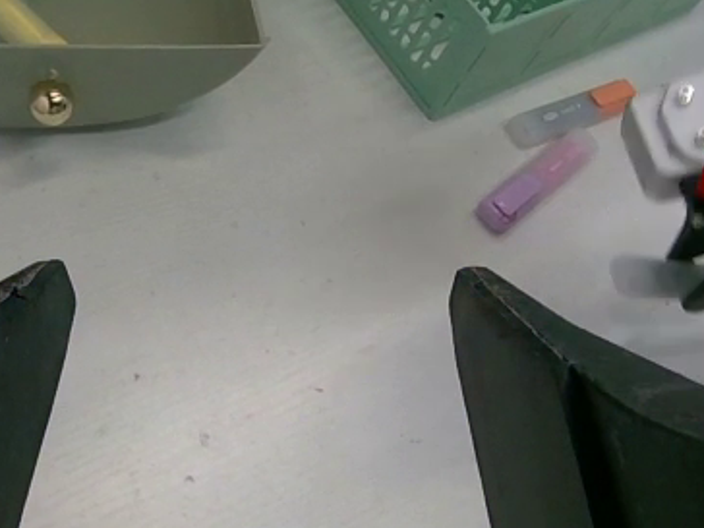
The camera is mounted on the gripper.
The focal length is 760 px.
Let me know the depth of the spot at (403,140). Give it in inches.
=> approx. 19.7 in
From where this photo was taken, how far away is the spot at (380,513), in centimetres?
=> approx. 38.7 cm
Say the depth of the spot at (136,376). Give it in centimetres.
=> approx. 37.3 cm
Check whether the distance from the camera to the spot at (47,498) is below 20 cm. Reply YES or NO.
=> NO
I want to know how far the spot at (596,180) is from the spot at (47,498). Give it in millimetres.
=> approx. 403 mm
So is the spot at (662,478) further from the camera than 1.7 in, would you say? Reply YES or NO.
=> YES
